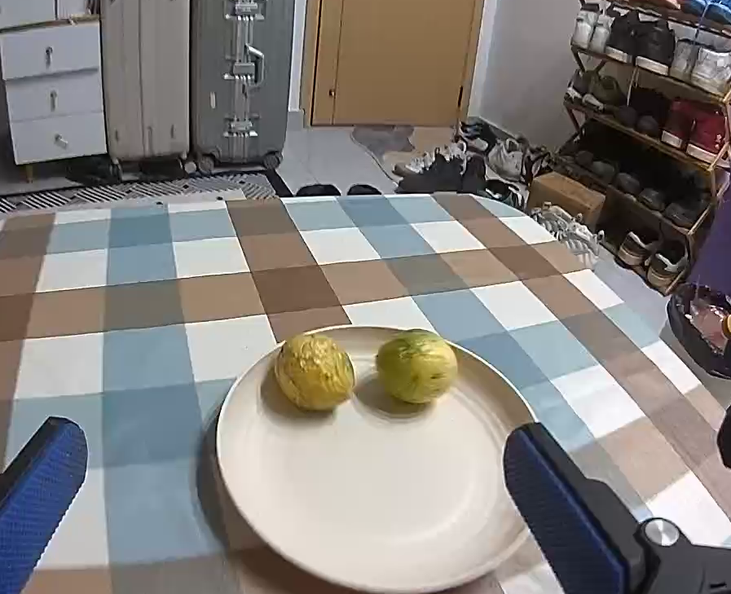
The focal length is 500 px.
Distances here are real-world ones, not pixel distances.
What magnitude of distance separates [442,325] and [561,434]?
140 millimetres

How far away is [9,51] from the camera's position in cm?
116.1

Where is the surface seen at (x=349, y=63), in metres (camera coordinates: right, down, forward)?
(-0.054, -1.111, 2.223)

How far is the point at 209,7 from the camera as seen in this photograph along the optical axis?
4.521 ft

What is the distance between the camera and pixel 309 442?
29.9cm

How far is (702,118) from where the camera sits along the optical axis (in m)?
1.223

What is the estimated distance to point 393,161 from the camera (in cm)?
206.7

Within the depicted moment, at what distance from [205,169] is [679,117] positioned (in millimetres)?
1644

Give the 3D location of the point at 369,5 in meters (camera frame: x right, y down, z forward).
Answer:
(0.058, -1.362, 2.077)

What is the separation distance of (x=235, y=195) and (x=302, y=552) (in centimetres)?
149.7

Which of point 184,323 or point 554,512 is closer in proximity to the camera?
point 554,512

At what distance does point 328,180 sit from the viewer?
71.66 inches

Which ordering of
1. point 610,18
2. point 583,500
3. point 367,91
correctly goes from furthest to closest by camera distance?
point 367,91 > point 610,18 > point 583,500

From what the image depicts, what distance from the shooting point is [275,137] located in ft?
5.749

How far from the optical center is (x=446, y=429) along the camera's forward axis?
325 millimetres

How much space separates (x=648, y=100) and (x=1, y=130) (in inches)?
100.04

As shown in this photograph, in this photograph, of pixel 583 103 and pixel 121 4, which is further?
pixel 583 103

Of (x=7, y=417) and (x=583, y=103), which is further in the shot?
(x=583, y=103)

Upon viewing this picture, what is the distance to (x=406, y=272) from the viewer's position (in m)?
0.487

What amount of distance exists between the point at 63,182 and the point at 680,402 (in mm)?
1854

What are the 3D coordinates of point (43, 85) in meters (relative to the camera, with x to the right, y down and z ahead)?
(-1.036, -0.696, 1.290)

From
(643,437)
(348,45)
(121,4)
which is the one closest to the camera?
(643,437)

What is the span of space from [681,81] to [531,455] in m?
1.640
